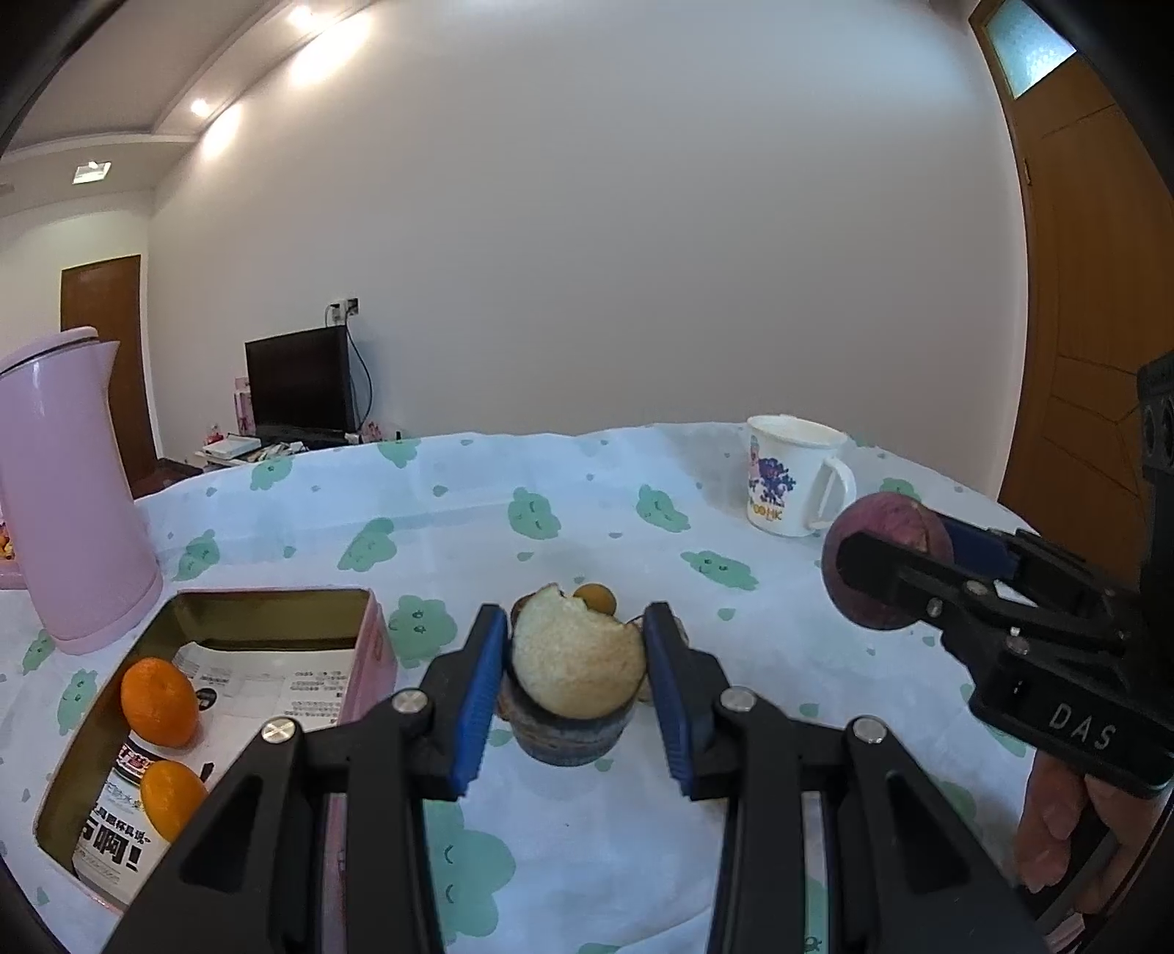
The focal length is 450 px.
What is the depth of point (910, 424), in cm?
107.8
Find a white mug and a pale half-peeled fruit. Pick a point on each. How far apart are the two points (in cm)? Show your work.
White mug: at (797, 465), depth ≈ 35.1 cm
Pale half-peeled fruit: at (577, 660), depth ≈ 10.3 cm
Gap in the image plane ≈ 20.2 cm
Depth gap = 35.1 - 10.3 = 24.8 cm
Straight-line distance = sqrt(gap in the image plane^2 + depth gap^2) = sqrt(20.2^2 + 24.8^2) = 32.0 cm
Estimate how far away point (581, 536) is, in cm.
37.9
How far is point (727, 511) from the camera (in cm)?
43.1
